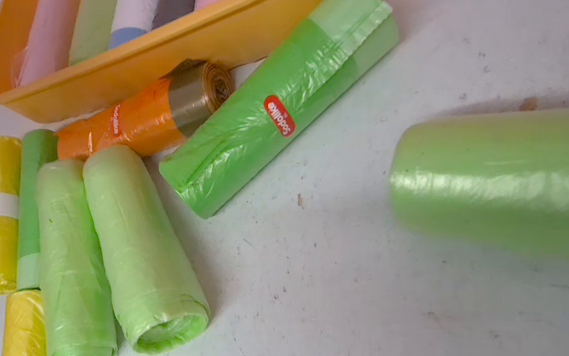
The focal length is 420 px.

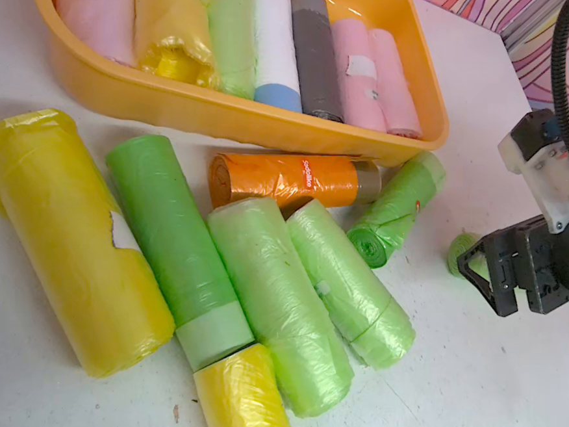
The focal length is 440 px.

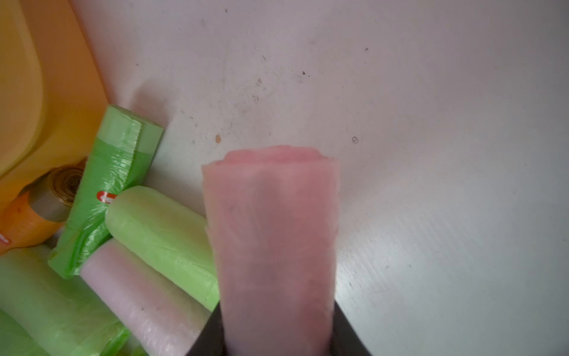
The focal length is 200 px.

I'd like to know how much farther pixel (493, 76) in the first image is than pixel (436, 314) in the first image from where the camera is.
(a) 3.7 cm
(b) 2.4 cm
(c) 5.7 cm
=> (a)
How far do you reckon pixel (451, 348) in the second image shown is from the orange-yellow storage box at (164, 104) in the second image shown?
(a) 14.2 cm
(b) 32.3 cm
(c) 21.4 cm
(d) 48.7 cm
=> (b)
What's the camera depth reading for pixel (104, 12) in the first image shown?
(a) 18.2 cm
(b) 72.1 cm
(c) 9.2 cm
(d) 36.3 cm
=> (d)
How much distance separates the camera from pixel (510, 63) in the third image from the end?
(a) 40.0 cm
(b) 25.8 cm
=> (b)
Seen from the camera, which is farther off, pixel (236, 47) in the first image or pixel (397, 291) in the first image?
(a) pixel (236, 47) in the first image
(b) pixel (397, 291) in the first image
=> (a)
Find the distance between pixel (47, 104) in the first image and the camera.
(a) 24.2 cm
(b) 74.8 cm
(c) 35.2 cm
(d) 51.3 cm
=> (c)
